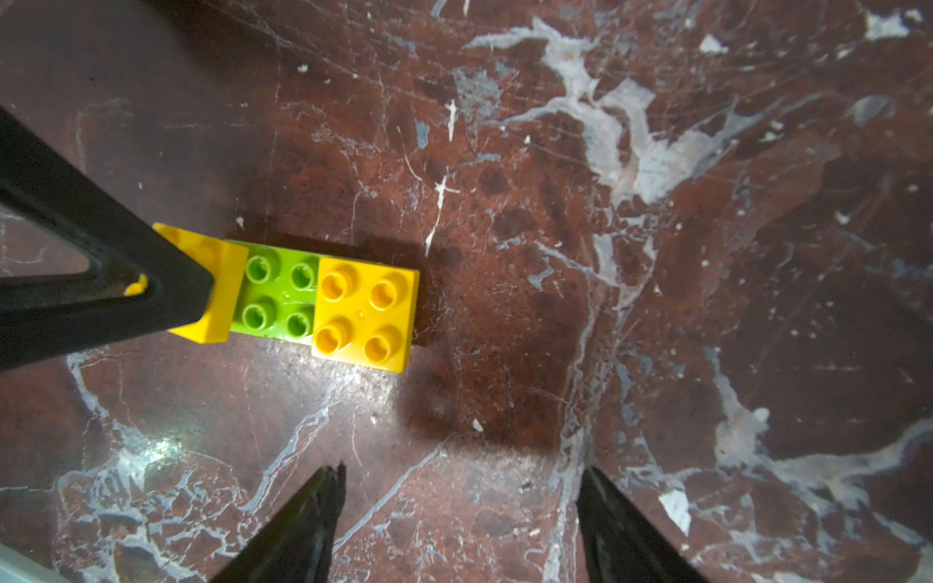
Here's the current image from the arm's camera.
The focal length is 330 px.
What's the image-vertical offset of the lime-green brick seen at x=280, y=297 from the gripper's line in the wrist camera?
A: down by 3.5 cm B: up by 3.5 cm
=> B
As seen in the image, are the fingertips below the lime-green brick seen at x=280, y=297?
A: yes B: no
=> A
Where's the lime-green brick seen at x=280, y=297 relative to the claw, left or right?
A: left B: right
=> A
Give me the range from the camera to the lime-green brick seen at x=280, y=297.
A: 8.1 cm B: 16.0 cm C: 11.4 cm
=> C
